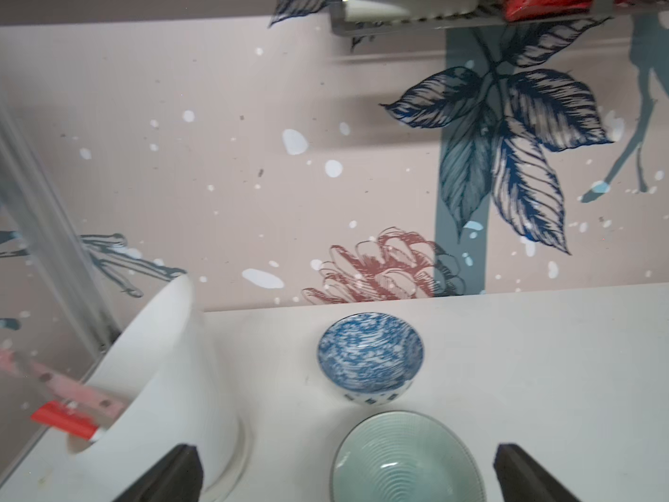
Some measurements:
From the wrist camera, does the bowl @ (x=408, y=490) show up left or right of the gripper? Right, that's it.
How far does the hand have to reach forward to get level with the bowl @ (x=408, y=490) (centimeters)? I'd say 9.7 centimeters.
